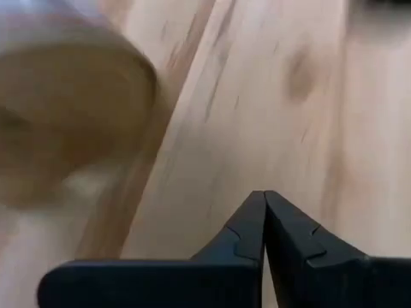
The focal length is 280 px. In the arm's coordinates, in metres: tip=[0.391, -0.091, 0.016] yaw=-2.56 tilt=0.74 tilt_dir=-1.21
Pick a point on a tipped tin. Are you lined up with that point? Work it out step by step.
Tipped tin: pixel (50, 111)
Spot straight below the gripper: (251, 214)
Error right in the picture ≈ -0.092 m
Error up in the picture ≈ 0.040 m
Picture right, in the arm's axes = (cos(yaw), sin(yaw)) = (cos(-2.56), sin(-2.56)) = (-0.836, -0.549)
Picture up, in the arm's axes = (-sin(yaw), cos(yaw)) = (0.549, -0.836)
Move = error right · picture right + error up · picture up = -0.092 · (-0.836, -0.549) + 0.040 · (0.549, -0.836) = (0.099, 0.017) m
Goal = tip + move = (0.391, -0.091) + (0.099, 0.017) = (0.490, -0.074) m
Distance to move = √(0.099² + 0.017²) = 0.100 m
Lined up (within 0.02 m)? 0.100 ≥ 0.02, so no
